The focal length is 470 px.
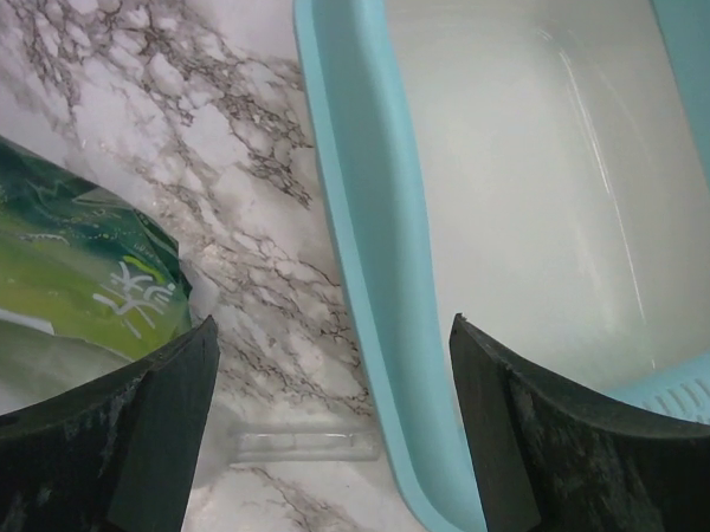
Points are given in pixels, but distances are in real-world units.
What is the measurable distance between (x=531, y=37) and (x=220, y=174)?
336 millimetres

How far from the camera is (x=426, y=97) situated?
1.431 feet

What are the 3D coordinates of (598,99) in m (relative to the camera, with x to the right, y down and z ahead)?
(0.239, -0.163, 0.455)

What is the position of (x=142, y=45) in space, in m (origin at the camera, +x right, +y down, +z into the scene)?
(-0.182, -0.189, 0.395)

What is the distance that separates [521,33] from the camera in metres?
0.461

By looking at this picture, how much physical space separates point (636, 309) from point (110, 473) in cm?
48.6

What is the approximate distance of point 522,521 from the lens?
0.290 feet

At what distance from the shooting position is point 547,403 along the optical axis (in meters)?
0.082

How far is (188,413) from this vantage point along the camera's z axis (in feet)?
0.393

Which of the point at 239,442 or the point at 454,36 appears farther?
the point at 454,36

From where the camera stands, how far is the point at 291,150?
0.410 meters

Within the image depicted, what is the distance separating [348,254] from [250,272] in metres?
0.114

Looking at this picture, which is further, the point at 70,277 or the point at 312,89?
the point at 312,89

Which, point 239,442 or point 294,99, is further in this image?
point 294,99

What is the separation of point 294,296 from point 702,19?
378 millimetres

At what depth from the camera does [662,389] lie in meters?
0.349

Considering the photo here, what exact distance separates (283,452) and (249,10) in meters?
0.388

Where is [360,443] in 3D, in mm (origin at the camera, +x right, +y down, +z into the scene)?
(4, 149, 386)

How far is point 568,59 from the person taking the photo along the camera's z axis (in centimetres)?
46.5

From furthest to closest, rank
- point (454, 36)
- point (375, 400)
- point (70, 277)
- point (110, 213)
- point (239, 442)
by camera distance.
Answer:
point (454, 36) > point (239, 442) > point (375, 400) > point (110, 213) > point (70, 277)

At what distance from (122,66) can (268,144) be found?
5.37 inches

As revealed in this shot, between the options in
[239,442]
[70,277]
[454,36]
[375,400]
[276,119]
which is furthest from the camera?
[454,36]

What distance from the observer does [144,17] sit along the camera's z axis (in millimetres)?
399
